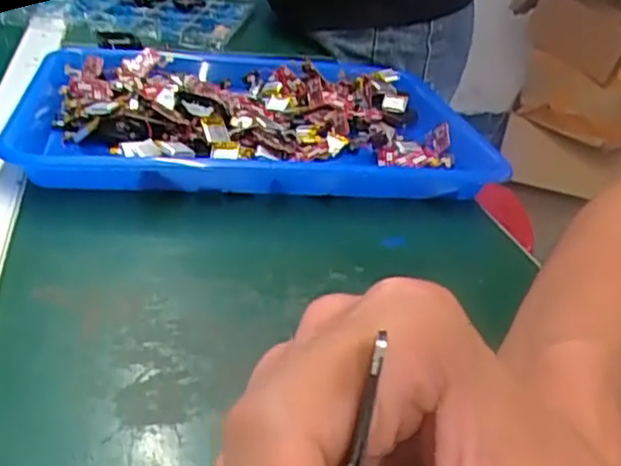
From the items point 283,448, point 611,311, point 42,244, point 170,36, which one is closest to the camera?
point 283,448

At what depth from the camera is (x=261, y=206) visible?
0.443 m

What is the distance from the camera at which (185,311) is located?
0.323 metres

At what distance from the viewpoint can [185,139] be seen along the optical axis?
471 mm

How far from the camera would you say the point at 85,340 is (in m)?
0.299

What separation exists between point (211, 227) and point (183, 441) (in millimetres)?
177

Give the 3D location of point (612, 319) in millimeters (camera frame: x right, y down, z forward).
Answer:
(110, 32, 255)

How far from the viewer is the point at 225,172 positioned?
1.363 ft

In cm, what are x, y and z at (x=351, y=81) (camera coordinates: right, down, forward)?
(3.5, -12.8, 58.3)

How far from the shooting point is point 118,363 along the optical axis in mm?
289

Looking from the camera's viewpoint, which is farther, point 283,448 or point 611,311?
point 611,311

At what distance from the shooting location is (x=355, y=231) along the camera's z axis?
0.427 meters

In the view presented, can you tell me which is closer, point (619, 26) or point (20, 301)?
point (20, 301)

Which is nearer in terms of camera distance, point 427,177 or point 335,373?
point 335,373

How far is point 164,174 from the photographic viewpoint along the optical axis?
1.349 feet

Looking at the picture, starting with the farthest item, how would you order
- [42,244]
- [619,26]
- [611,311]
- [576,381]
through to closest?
1. [619,26]
2. [42,244]
3. [611,311]
4. [576,381]

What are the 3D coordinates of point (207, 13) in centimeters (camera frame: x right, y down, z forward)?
(-13.1, -28.1, 87.0)

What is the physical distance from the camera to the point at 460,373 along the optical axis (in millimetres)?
143

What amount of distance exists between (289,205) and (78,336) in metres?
0.184

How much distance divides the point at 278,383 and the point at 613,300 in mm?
195

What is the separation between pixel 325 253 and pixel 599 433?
21.6cm

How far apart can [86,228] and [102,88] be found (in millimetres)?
174

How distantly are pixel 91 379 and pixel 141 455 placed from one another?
0.155 ft
